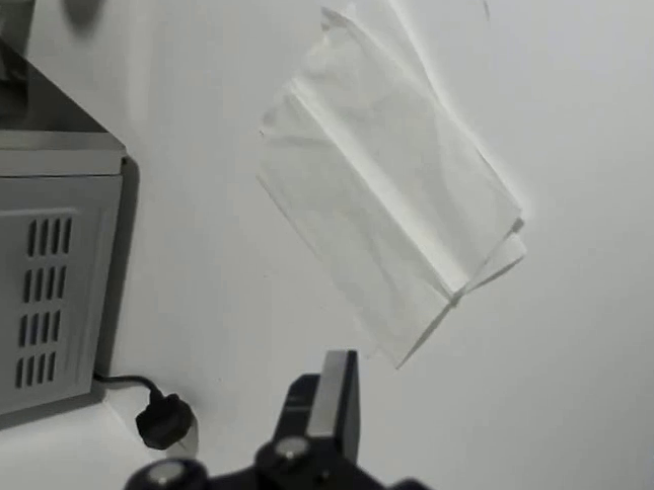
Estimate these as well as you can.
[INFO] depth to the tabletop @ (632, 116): 32.9cm
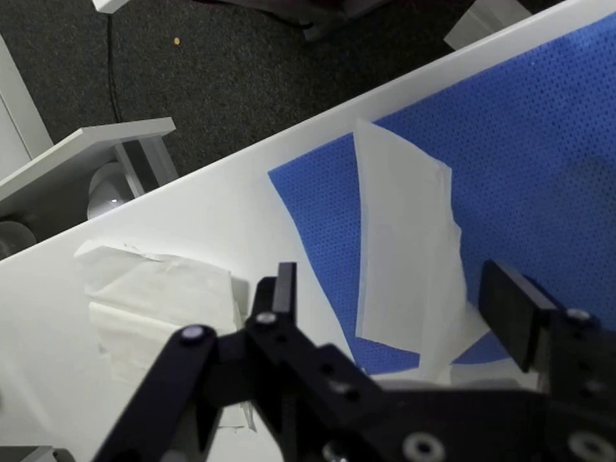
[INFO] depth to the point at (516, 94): 26.5cm
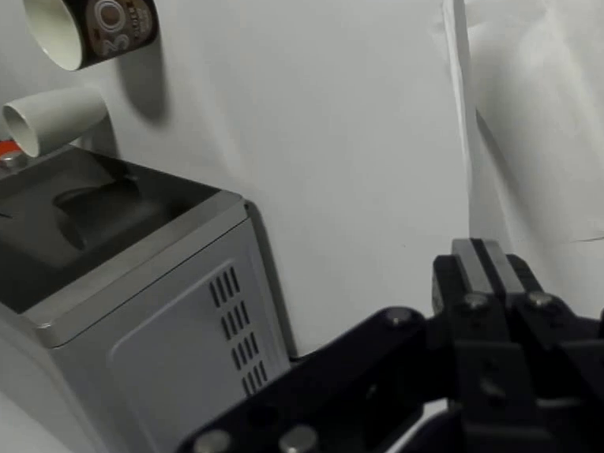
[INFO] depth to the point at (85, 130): 74.9cm
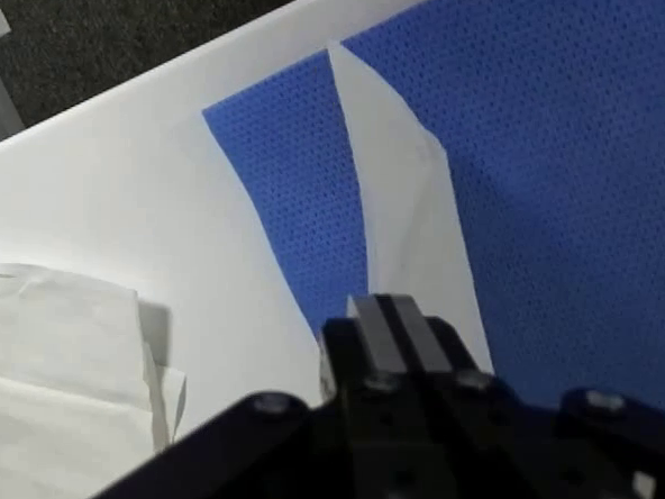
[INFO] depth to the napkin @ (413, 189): 31.8cm
